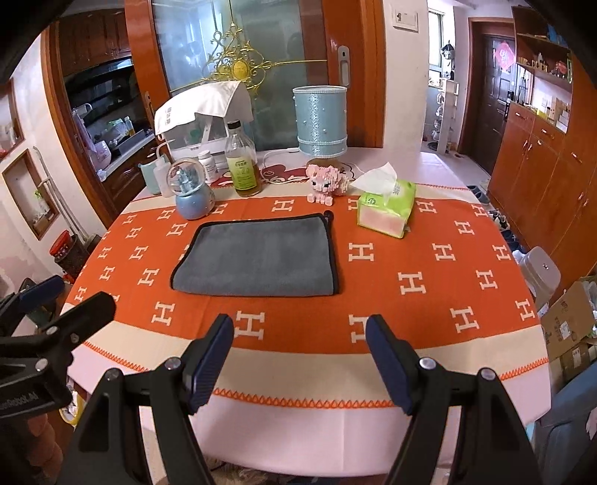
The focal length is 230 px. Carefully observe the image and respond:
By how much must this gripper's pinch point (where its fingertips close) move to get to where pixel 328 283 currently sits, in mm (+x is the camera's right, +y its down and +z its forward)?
(44, 5, 215)

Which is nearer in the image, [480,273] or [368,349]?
[368,349]

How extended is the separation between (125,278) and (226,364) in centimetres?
34.3

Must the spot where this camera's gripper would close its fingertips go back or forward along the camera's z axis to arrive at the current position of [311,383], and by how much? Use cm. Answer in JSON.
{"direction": "forward", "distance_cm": 13.8}

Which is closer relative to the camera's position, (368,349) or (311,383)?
(311,383)

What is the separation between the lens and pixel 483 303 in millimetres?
301

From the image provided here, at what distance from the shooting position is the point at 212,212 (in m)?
0.543

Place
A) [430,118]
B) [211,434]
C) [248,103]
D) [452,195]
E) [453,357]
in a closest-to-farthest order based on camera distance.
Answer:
[211,434], [453,357], [452,195], [248,103], [430,118]

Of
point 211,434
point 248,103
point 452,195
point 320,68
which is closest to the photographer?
point 211,434

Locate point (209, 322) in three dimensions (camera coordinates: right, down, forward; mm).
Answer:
(-146, 107, 339)

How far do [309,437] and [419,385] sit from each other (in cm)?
23.3

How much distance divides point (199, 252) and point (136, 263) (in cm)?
19.6

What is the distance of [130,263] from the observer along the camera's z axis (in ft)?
1.476

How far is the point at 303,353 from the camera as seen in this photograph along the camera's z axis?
0.297 meters

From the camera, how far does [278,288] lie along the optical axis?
0.357m

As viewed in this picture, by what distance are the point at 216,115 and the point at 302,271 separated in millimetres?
515

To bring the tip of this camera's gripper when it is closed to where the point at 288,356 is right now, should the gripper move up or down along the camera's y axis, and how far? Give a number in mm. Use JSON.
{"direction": "down", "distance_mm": 102}

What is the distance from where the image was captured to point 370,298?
0.344m

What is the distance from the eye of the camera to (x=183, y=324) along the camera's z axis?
0.338 metres

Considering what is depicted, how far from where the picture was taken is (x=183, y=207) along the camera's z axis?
1.618 feet

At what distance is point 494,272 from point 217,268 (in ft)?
1.792

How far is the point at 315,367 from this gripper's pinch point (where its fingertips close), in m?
0.191

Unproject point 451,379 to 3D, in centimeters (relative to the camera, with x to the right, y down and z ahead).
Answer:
(6.3, 5.1, 6.9)

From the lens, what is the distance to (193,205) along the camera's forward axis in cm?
49.4

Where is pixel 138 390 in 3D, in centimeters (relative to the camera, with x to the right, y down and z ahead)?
(-6.6, 5.5, 6.4)

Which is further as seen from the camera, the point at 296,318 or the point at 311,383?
the point at 296,318

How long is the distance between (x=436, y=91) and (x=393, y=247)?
315.6 centimetres
